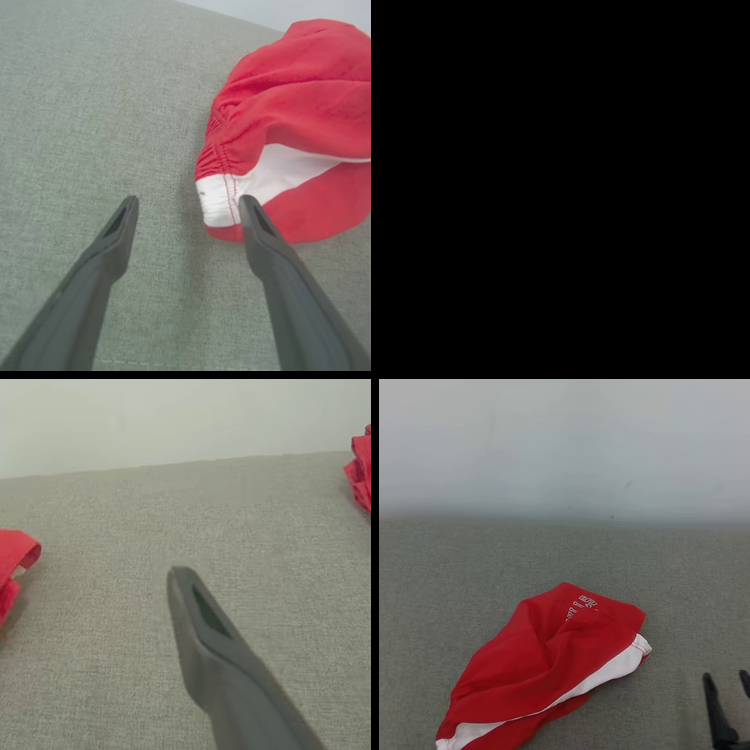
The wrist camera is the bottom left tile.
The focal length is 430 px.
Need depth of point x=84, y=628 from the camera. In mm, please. about 242 mm
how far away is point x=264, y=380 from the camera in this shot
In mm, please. about 568 mm
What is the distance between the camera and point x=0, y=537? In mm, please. about 266 mm
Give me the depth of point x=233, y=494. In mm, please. about 371 mm
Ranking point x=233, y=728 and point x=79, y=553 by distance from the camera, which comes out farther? point x=79, y=553
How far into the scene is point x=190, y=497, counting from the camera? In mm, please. about 369 mm
